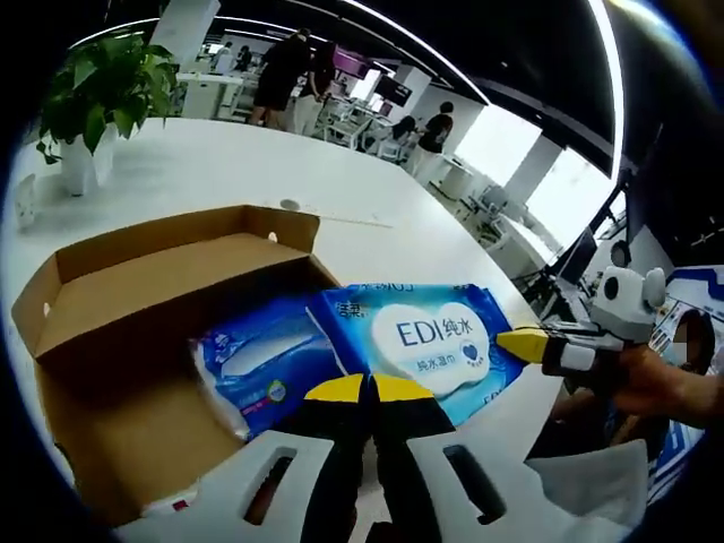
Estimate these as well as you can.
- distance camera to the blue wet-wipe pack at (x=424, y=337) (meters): 0.15
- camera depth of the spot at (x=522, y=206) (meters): 3.81
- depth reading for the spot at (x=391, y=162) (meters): 3.38
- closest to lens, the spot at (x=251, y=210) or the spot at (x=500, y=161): spot at (x=251, y=210)
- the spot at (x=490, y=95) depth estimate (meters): 4.08
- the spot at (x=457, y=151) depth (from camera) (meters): 5.21
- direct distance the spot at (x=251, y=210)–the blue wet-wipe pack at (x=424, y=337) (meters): 0.27
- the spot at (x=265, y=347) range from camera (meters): 0.17
